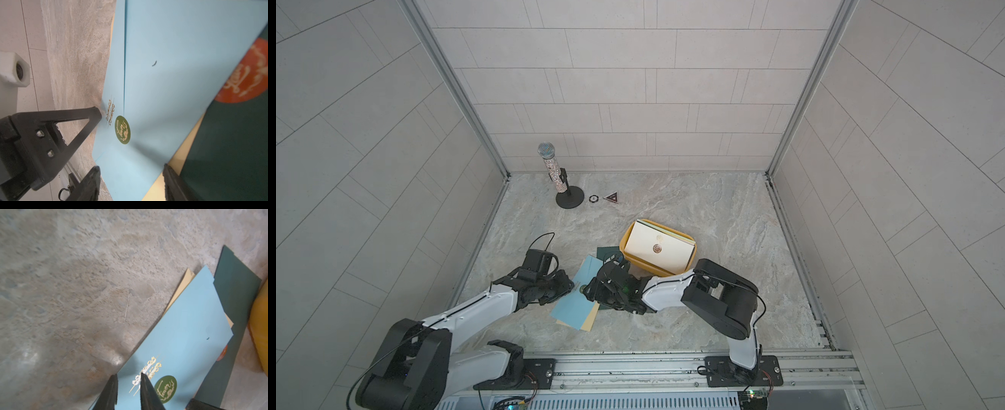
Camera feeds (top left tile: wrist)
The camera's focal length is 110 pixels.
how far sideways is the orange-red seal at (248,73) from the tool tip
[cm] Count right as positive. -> 5.8
